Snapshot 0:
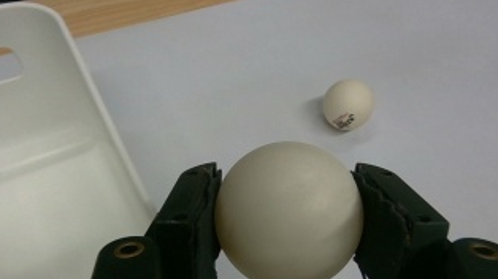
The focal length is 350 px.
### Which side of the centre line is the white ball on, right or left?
Right.

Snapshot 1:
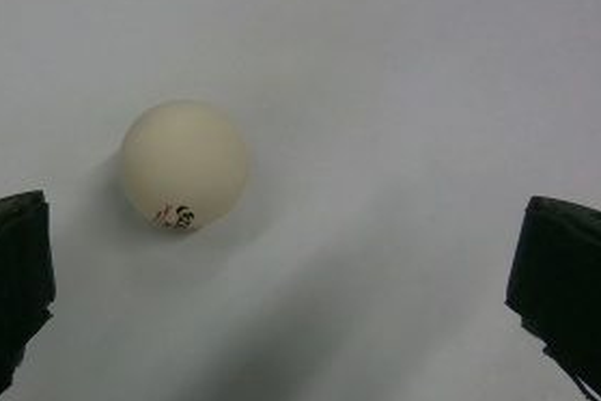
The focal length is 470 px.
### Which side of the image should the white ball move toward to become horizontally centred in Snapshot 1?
Right.

